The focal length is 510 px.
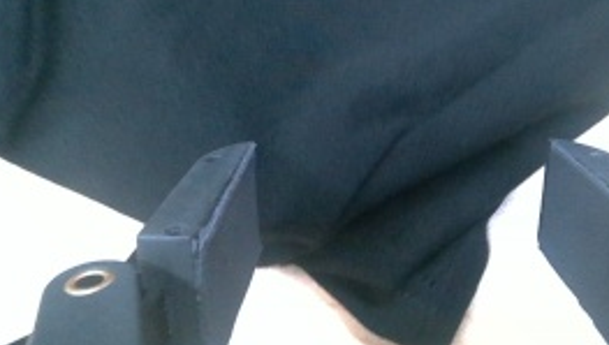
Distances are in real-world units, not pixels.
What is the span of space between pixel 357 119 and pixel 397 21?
4.0cm

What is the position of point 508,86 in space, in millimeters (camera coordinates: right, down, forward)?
(59, -25, 139)

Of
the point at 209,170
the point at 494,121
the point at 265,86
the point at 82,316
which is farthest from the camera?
the point at 265,86

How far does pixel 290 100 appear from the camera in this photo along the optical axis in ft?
0.52

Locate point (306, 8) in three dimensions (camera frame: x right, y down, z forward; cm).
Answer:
(0.1, -5.4, 16.4)

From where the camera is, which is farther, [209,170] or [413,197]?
[413,197]

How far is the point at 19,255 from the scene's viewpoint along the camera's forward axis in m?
0.18

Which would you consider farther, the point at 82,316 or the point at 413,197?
the point at 413,197

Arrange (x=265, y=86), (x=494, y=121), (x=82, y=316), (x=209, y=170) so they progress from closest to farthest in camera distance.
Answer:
(x=82, y=316)
(x=209, y=170)
(x=494, y=121)
(x=265, y=86)

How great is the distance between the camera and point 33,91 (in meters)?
0.18

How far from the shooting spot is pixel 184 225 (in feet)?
0.24

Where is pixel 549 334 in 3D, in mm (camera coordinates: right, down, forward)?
(70, 46, 140)

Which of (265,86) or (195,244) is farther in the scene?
(265,86)

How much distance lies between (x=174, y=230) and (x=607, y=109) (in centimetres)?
13.9

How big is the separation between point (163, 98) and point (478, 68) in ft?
0.33

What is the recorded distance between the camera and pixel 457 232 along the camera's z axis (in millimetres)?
132

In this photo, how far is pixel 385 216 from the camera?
0.14m

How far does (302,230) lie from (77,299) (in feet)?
0.25

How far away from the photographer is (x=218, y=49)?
0.543ft

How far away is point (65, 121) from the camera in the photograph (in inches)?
6.89

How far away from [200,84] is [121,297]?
0.11 meters

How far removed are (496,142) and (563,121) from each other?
0.086 feet

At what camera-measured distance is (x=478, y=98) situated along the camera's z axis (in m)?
0.14
